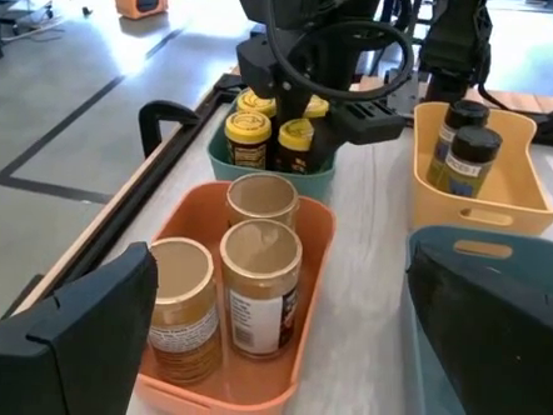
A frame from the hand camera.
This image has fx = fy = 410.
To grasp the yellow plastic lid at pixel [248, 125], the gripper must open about 5 cm.
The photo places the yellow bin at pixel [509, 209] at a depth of 37 cm.
